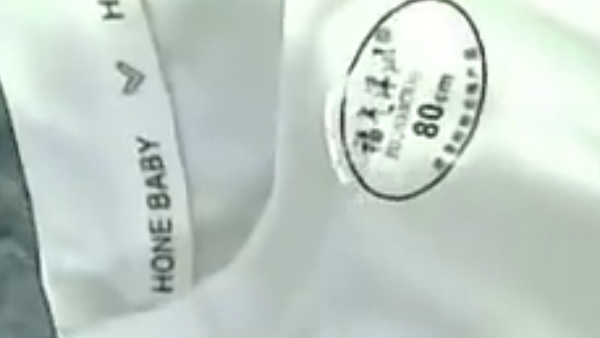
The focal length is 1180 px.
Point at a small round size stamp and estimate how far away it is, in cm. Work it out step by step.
Position in the image: (412, 103)
Edges: (366, 192), (457, 10)
Size in pixels = sqrt((457 - 366)**2 + (192 - 10)**2) = 203 px
Real size ~ 3.3 cm
Depth = focal length * real size / size in pixels = 1180 * 3.3 / 203 = 19.2 cm
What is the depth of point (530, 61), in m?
0.19
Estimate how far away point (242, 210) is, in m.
0.20
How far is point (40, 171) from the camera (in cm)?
19.8
